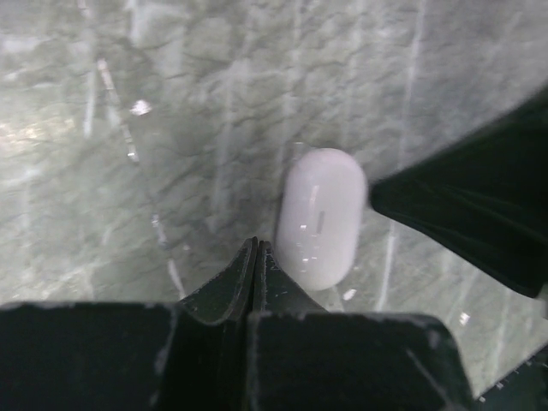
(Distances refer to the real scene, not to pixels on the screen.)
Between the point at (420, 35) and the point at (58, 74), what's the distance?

~18.1 centimetres

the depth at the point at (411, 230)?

~20.3 centimetres

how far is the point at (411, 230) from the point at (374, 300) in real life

~4.8 centimetres

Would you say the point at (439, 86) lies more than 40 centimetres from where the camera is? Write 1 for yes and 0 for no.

0

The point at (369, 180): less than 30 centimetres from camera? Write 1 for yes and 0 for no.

1

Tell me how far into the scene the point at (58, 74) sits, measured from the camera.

~12.1 centimetres

